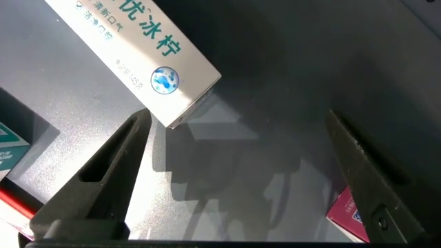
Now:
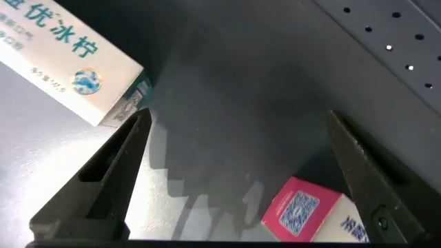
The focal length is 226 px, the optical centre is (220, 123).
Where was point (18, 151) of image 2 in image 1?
[80, 142]
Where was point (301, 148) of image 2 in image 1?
hidden
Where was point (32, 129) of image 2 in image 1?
[93, 121]
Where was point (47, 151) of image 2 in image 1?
hidden
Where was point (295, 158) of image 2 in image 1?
hidden
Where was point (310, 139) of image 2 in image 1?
hidden
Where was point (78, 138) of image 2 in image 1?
hidden
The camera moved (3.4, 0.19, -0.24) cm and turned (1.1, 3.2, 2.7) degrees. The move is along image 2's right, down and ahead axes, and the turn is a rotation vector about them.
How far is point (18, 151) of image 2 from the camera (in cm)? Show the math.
Match in image 1: (80, 142)
Lens distortion: small
With the camera's turn undone = (80, 142) rotated by (-1.1, -3.2, -2.7) degrees = (63, 154)
Parallax in x = 63 − 18 = 45 px
Pixels from centre = 63 − 220 = -157 px
Depth = (focal length × move right − pixels from centre × move ahead) / parallax = (226 × 3.4 − (-157) × (-0.24)) / 45 = (768.4 − 37.68) / 45 = 730.72 / 45 = 16.2 cm
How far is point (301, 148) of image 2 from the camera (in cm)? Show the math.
Match in image 1: hidden, so can't triangulate
Depth ≈ 20.6 cm
